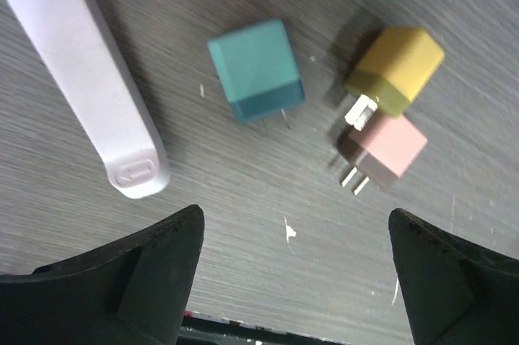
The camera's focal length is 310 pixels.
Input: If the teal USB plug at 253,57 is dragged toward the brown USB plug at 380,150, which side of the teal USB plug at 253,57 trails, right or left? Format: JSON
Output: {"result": "left"}
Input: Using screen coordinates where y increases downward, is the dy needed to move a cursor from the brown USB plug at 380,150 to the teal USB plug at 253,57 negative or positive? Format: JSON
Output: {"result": "negative"}
